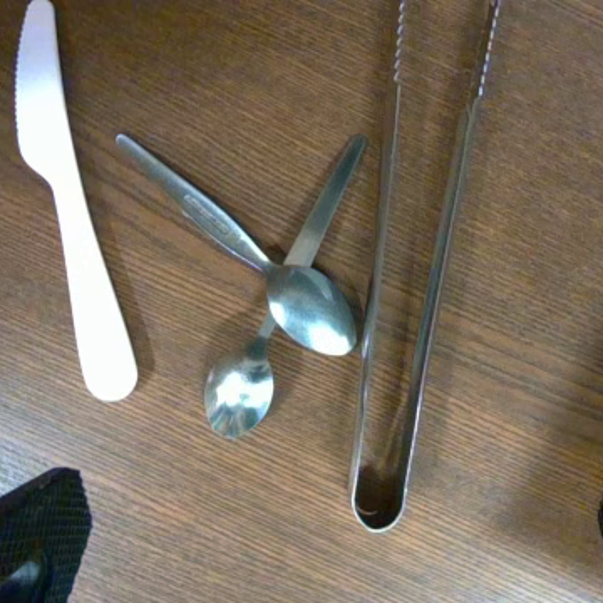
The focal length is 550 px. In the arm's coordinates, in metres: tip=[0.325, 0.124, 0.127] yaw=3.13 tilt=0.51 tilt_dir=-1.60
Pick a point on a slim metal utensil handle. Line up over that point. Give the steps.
Slim metal utensil handle: pixel (377, 518)
Spot straight below the gripper: (340, 400)
Gap right in the picture ≈ 0.017 m
Gap up in the picture ≈ -0.050 m
Picture right, in the arm's axes = (cos(yaw), sin(yaw)) = (cos(3.13), sin(3.13)) = (-1.000, 0.012)
Picture up, in the arm's axes = (-sin(yaw), cos(yaw)) = (-0.012, -1.000)
Move = gap right · picture right + gap up · picture up = 0.017 · (-1.000, 0.012) + (-0.050) · (-0.012, -1.000) = (-0.016, 0.050) m
Goal = tip + move = (0.325, 0.124) + (-0.016, 0.050) = (0.309, 0.174) m
Distance to move = √((-0.016)² + 0.050²) = 0.052 m
Already lined up (within 0.02 m)? 0.052 ≥ 0.02, so no
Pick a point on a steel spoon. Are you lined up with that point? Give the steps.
Steel spoon: pixel (307, 302)
Spot straight below the gripper: (340, 400)
Gap right in the picture ≈ -0.014 m
Gap up in the picture ≈ 0.041 m
Picture right, in the arm's axes = (cos(yaw), sin(yaw)) = (cos(3.13), sin(3.13)) = (-1.000, 0.012)
Picture up, in the arm's axes = (-sin(yaw), cos(yaw)) = (-0.012, -1.000)
Move = gap right · picture right + gap up · picture up = -0.014 · (-1.000, 0.012) + 0.041 · (-0.012, -1.000) = (0.014, -0.041) m
Goal = tip + move = (0.325, 0.124) + (0.014, -0.041) = (0.339, 0.083) m
Distance to move = √(0.014² + (-0.041)²) = 0.043 m
Lined up (within 0.02 m)? 0.043 ≥ 0.02, so no
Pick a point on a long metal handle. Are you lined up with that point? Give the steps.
Long metal handle: pixel (200, 206)
Spot straight below the gripper: (340, 400)
Gap right in the picture ≈ -0.061 m
Gap up in the picture ≈ 0.081 m
Picture right, in the arm's axes = (cos(yaw), sin(yaw)) = (cos(3.13), sin(3.13)) = (-1.000, 0.012)
Picture up, in the arm's axes = (-sin(yaw), cos(yaw)) = (-0.012, -1.000)
Move = gap right · picture right + gap up · picture up = -0.061 · (-1.000, 0.012) + 0.081 · (-0.012, -1.000) = (0.060, -0.082) m
Goal = tip + move = (0.325, 0.124) + (0.060, -0.082) = (0.385, 0.042) m
Distance to move = √(0.060² + (-0.082)²) = 0.102 m
Lined up (within 0.02 m)? 0.102 ≥ 0.02, so no
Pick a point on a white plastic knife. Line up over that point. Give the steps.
White plastic knife: pixel (106, 354)
Spot straight below the gripper: (340, 400)
Gap right in the picture ≈ -0.097 m
Gap up in the picture ≈ 0.019 m
Picture right, in the arm's axes = (cos(yaw), sin(yaw)) = (cos(3.13), sin(3.13)) = (-1.000, 0.012)
Picture up, in the arm's axes = (-sin(yaw), cos(yaw)) = (-0.012, -1.000)
Move = gap right · picture right + gap up · picture up = -0.097 · (-1.000, 0.012) + 0.019 · (-0.012, -1.000) = (0.097, -0.020) m
Goal = tip + move = (0.325, 0.124) + (0.097, -0.020) = (0.422, 0.104) m
Distance to move = √(0.097² + (-0.020)²) = 0.099 m
Already lined up (within 0.02 m)? 0.099 ≥ 0.02, so no
